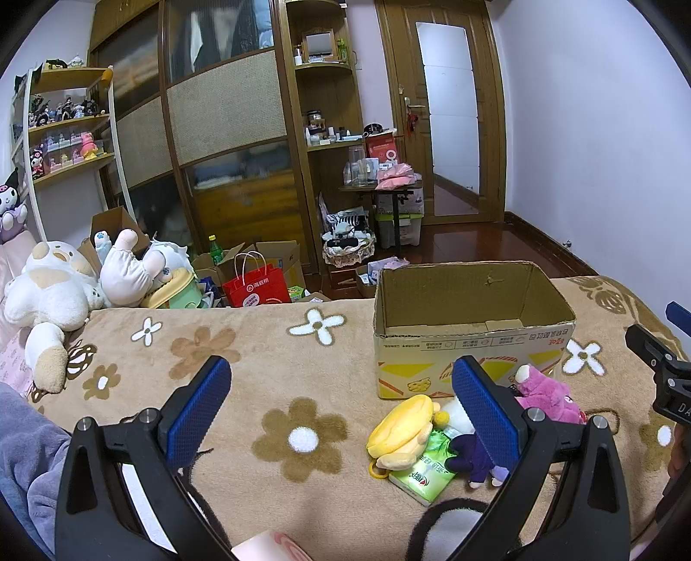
Q: If I'm looking through this camera, how far away is the yellow plush seen at column 404, row 427 (centimetres)? Tell me briefly.
A: 20.2 cm.
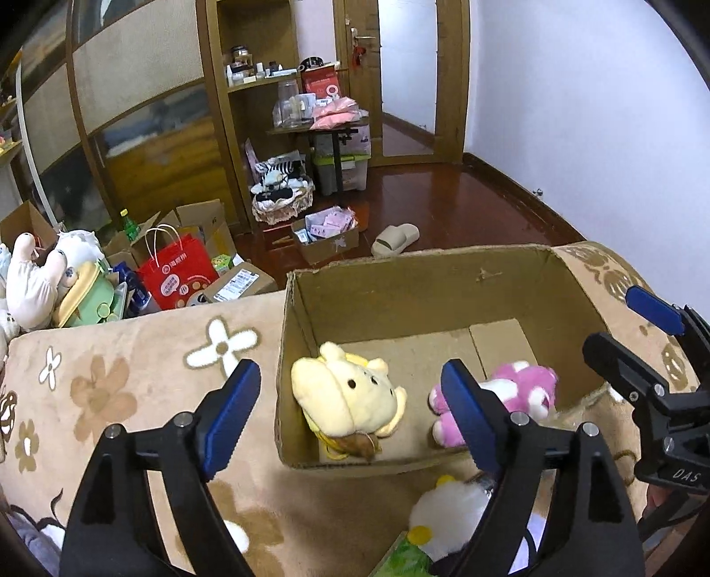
Q: If I'm looking through this camera, how far away is the red bag seen at column 178, row 270 (centimetres)? Tell me briefly.
A: 72.0 cm.
